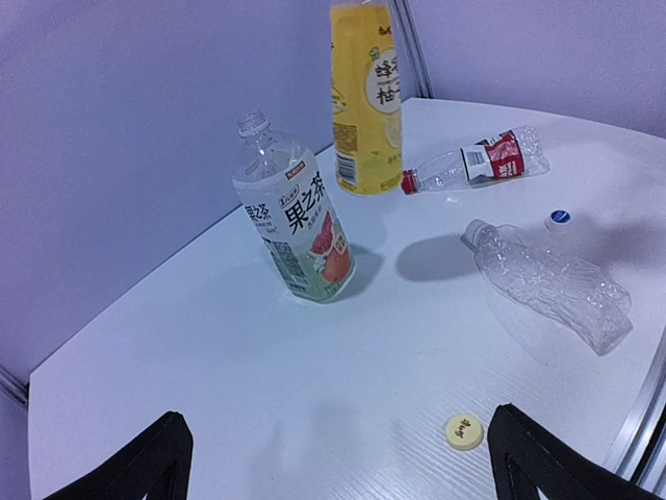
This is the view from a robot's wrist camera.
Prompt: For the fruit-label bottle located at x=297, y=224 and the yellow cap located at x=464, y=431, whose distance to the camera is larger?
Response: fruit-label bottle

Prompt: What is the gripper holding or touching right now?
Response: Nothing

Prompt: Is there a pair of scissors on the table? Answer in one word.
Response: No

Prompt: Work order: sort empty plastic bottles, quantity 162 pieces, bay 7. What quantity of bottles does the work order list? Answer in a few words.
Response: 162 pieces

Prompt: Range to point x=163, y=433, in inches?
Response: 3.1

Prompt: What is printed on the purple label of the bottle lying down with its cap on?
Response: Its label is red, not purple.

